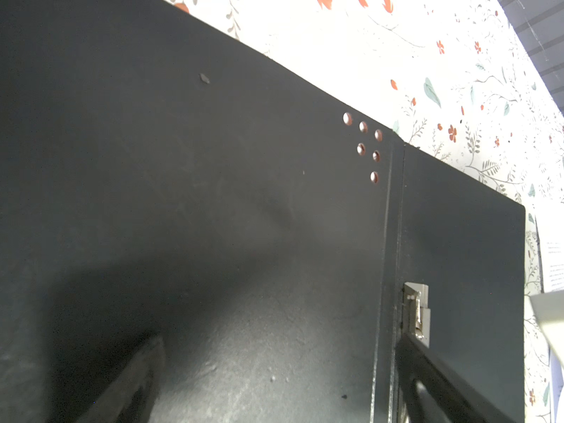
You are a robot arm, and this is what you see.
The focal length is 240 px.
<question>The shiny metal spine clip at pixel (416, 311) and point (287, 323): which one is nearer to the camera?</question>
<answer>point (287, 323)</answer>
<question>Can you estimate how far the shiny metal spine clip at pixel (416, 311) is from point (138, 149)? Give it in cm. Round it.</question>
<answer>21</answer>
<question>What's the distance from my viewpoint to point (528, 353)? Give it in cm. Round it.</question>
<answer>30</answer>
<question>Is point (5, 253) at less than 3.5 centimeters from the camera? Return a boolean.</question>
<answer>false</answer>
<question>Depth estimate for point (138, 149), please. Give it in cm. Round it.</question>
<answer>10</answer>
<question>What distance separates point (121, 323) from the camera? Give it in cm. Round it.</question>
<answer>10</answer>
